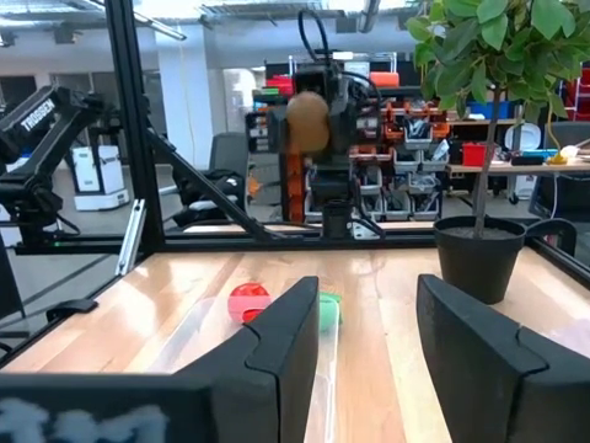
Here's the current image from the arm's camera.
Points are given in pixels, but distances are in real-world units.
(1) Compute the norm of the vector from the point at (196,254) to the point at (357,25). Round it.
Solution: 4.48 m
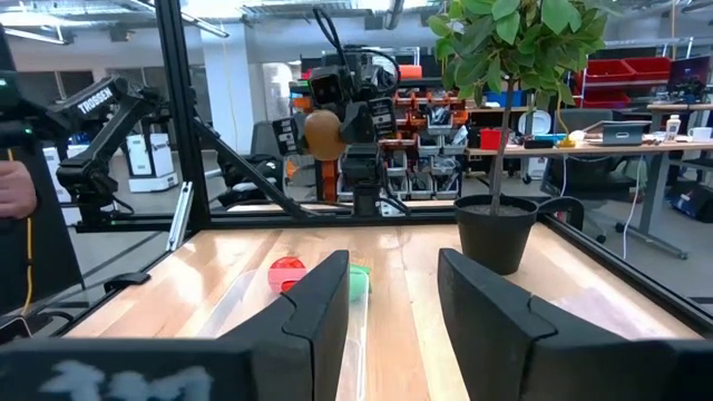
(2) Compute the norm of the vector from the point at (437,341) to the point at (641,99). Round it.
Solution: 4.46 m
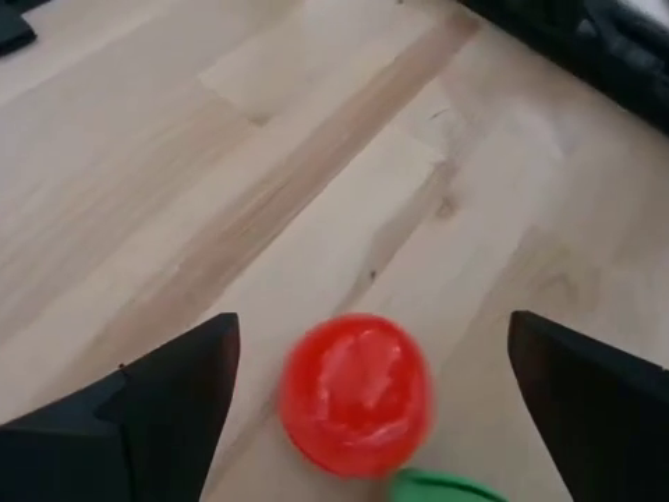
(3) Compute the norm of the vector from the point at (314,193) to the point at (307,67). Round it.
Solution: 0.08 m
